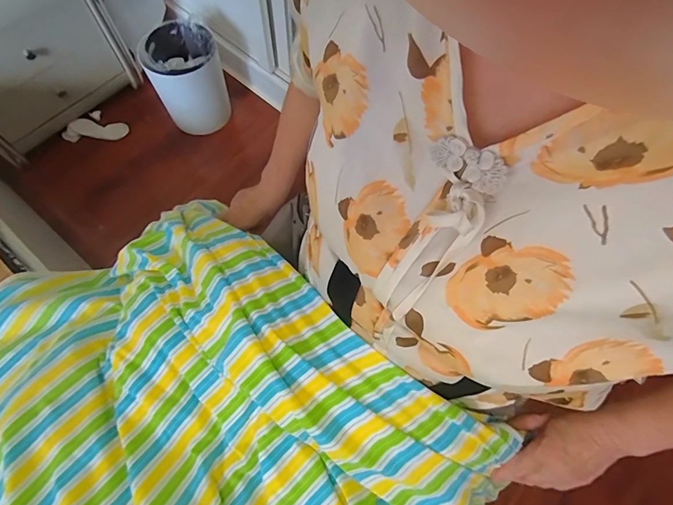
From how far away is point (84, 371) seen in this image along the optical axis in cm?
52.4

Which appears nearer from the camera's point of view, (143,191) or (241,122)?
(143,191)

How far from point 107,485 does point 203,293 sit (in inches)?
10.31

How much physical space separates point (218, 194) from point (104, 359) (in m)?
0.736

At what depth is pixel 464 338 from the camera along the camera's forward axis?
268 millimetres

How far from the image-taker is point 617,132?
0.166m

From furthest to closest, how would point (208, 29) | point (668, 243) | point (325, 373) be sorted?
point (208, 29)
point (325, 373)
point (668, 243)

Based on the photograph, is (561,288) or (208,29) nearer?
(561,288)

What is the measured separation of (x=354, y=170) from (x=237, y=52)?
1104 millimetres

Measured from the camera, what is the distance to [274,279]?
46.5cm

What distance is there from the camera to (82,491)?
1.497 feet

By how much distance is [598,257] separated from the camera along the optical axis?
20.1 centimetres

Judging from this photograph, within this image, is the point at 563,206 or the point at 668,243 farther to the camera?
the point at 563,206

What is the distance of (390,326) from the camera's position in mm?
331

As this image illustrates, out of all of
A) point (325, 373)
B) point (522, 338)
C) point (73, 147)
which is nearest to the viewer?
point (522, 338)

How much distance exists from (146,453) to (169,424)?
4.0 centimetres

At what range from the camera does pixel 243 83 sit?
125.9cm

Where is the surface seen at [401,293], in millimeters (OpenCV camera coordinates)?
(49, 31, 284)

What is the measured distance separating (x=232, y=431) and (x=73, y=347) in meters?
0.260

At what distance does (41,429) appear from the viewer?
480 millimetres

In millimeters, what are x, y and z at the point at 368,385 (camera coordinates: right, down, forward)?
(35, 144, 411)

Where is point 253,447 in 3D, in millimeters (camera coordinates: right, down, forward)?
(-109, 255, 494)

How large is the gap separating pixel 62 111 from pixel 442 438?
1.337 m
